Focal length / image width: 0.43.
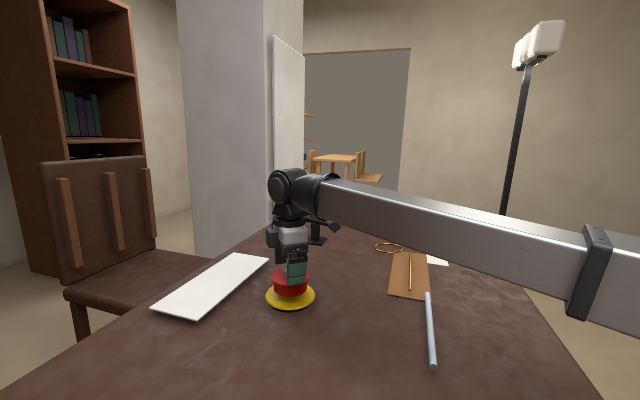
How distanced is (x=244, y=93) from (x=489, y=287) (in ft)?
5.117

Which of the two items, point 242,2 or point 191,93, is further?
point 191,93

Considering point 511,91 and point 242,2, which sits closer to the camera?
point 242,2

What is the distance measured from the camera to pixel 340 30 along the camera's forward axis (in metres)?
3.460

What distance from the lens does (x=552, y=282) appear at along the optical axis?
0.315 m

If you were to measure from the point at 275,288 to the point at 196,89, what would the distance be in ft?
5.271

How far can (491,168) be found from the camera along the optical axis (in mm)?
3281

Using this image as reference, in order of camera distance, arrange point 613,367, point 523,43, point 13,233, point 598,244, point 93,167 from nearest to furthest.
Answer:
point 598,244 < point 93,167 < point 613,367 < point 523,43 < point 13,233

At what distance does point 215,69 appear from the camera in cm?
171.7

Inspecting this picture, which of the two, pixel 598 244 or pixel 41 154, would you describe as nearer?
pixel 598 244

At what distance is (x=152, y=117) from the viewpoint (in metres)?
3.448

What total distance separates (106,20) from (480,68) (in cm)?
351.8

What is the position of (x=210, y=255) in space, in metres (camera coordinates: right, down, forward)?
(-0.778, 0.394, 2.028)

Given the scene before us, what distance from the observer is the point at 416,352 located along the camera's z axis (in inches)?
19.83

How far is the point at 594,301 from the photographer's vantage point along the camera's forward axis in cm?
28.9

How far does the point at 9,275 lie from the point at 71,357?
2587 mm

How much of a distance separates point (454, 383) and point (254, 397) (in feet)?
0.998

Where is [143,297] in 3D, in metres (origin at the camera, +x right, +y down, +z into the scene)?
(-0.676, 0.374, 1.094)

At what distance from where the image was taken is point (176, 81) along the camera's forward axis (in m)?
3.740

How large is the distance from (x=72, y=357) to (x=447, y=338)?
0.653m

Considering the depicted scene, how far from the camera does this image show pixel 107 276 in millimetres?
1241

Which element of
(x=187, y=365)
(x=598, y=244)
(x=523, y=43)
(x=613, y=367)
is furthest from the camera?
(x=523, y=43)

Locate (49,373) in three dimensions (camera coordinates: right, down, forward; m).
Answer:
(-0.416, 0.267, 0.439)
